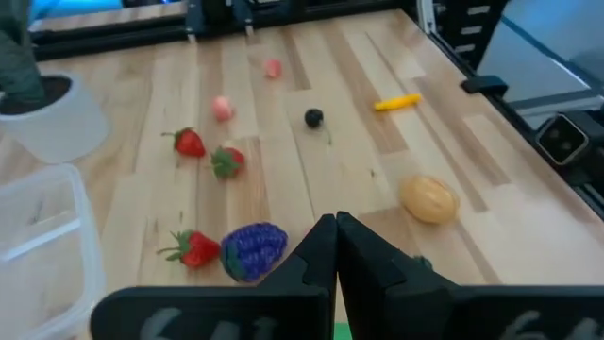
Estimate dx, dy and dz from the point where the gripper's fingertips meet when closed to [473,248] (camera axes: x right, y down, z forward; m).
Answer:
(0.149, 0.052, 0.177)

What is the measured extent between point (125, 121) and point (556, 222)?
1.753 feet

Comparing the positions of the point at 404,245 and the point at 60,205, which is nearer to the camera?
the point at 404,245

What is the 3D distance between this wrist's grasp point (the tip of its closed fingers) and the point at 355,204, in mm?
220

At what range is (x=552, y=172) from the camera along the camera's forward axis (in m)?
0.339

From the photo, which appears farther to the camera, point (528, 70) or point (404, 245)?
point (528, 70)

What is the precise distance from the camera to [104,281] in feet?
0.916

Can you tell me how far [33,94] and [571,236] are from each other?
1.913ft

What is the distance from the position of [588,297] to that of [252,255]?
234mm

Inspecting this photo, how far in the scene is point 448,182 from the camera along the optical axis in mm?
337

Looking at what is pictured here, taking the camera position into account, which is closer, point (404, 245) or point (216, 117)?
point (404, 245)

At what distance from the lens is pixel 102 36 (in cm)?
57.6

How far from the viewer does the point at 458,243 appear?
291 millimetres

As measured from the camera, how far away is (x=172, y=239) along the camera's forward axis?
30.8cm

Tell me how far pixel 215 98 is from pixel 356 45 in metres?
0.271

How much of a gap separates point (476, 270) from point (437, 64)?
1.112 feet

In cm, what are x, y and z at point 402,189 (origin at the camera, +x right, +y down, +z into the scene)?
(10.0, 1.7, 31.3)

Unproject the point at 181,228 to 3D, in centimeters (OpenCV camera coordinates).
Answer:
(-12.8, 5.7, 31.6)

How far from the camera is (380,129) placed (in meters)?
0.395

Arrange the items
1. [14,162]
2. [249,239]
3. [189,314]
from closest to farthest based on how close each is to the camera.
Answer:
[189,314] → [249,239] → [14,162]

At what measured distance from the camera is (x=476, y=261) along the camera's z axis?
27.9 centimetres

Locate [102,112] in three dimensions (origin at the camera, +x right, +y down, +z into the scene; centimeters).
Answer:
(-27.6, -8.2, 41.3)

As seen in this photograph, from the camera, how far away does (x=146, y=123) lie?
1.397 ft

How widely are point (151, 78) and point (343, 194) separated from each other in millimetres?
379

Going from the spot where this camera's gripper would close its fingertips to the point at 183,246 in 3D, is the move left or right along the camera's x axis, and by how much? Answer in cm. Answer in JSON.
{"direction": "left", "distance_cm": 11.9}

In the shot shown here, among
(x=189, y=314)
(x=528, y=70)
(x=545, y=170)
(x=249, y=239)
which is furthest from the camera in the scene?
(x=528, y=70)

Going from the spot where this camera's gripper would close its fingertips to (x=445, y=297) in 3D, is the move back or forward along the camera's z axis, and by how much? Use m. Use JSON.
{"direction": "back", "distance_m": 0.072}
